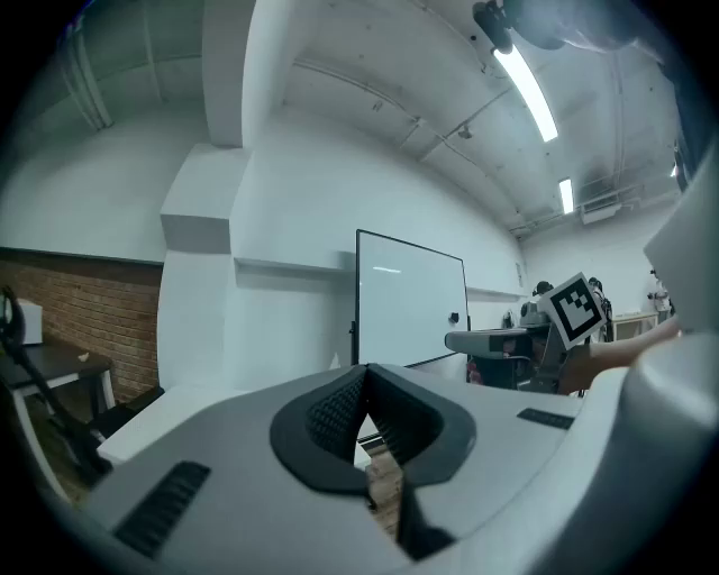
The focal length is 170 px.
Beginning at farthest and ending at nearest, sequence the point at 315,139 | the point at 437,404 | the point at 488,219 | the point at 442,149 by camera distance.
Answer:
the point at 488,219 → the point at 442,149 → the point at 315,139 → the point at 437,404

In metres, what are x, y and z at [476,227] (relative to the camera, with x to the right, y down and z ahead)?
(1.830, -0.913, 2.307)

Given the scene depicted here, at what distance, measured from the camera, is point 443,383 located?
7.9cm

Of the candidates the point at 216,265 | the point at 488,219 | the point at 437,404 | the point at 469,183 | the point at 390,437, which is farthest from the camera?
the point at 488,219

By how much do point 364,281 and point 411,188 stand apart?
1327 mm

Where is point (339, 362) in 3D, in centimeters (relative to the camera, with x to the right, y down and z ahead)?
(-15.3, 55.3, 114.3)

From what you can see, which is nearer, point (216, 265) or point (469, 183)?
point (216, 265)

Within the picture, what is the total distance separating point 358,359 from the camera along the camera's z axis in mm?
896

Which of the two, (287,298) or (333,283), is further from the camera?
(333,283)

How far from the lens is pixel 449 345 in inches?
8.47

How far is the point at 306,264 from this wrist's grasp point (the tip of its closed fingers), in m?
0.97

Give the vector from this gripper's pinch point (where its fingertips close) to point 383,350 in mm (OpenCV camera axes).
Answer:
(127, 346, 870)

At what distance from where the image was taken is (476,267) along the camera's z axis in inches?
80.19

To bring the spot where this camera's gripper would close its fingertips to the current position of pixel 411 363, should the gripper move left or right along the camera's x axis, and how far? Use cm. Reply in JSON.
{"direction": "right", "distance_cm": 33.4}

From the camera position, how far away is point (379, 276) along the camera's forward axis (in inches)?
41.65

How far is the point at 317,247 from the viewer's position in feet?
3.44

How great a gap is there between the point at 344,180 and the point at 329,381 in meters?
1.48

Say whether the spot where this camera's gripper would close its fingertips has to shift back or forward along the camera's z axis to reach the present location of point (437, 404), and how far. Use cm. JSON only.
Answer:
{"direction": "back", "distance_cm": 4.9}

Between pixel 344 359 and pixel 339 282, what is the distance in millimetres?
570

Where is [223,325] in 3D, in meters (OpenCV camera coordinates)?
(-0.701, 0.205, 0.710)

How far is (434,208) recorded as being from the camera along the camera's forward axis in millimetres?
1783

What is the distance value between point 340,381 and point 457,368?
2.27m

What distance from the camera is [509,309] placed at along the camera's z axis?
8.309 ft

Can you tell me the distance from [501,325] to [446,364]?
1795 mm

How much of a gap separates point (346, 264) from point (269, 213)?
59.4cm

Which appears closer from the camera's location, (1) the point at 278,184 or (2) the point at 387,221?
(1) the point at 278,184

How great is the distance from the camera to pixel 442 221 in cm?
180.5
